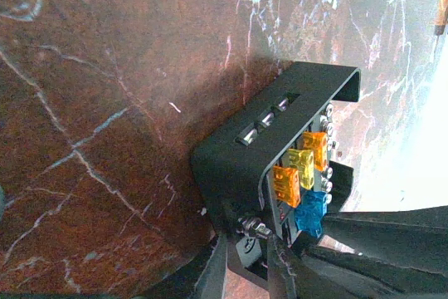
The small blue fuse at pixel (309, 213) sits 6.5 in from the camera.
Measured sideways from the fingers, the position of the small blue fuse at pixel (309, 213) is 1.5 in to the right.
